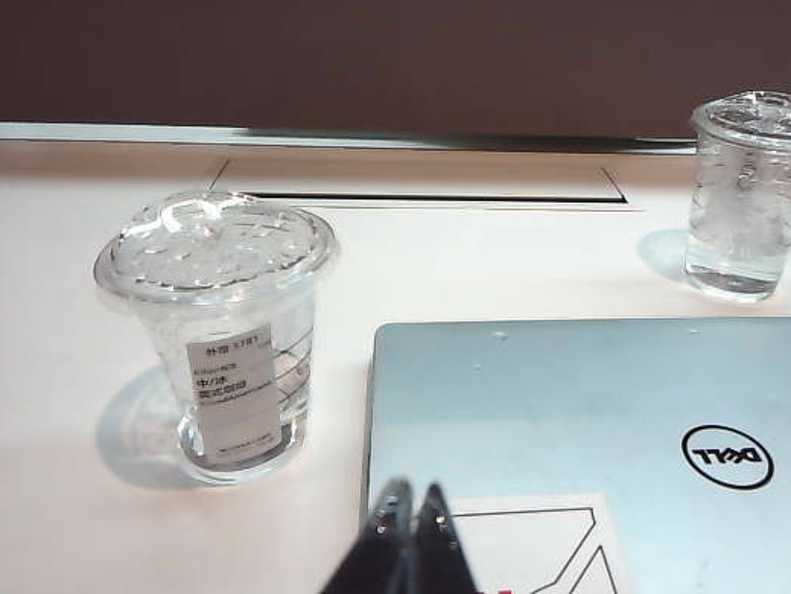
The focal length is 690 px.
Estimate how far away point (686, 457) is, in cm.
31.9
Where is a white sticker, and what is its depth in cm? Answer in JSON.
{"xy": [233, 372], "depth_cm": 28.4}
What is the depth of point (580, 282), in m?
0.504
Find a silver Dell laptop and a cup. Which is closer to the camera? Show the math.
Silver Dell laptop: at (773, 456), depth: about 32.3 cm
Cup: at (216, 270), depth: about 27.6 cm
Depths: 27.6 < 32.3
Closer: cup
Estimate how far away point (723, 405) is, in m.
0.353
